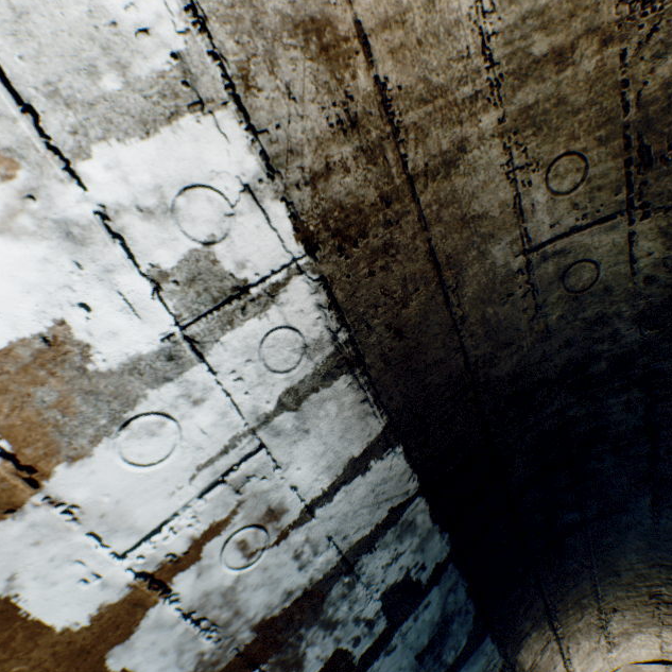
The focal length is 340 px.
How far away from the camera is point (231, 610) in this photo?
0.83 metres

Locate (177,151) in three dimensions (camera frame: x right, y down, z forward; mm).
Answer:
(-292, -340, 627)

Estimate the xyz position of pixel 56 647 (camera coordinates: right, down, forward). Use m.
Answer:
(-0.53, 0.59, 0.64)

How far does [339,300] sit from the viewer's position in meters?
0.86

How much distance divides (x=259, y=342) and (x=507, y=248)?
0.82 metres

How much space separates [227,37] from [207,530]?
1.01 metres

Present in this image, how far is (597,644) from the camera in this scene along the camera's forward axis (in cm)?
212

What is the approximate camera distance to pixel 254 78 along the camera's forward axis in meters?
0.68

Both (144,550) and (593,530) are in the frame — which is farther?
(593,530)

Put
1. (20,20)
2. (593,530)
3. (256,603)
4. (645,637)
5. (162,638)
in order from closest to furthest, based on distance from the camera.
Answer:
(20,20), (162,638), (256,603), (593,530), (645,637)

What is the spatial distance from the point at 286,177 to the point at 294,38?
27 cm

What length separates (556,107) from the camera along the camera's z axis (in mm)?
927

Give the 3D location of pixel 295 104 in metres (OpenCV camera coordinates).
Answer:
(-0.09, -0.49, 0.72)

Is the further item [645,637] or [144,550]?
[645,637]

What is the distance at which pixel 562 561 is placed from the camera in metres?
1.70

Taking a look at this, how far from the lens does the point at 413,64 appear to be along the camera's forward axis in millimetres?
820

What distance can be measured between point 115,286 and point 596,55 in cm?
126

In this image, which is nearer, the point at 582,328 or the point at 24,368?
the point at 24,368

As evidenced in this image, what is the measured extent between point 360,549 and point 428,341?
66 cm

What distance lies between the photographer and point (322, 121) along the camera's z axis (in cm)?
76

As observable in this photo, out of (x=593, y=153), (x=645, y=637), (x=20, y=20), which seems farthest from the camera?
(x=645, y=637)

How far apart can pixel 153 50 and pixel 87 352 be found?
54 cm

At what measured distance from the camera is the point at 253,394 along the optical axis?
0.77 m
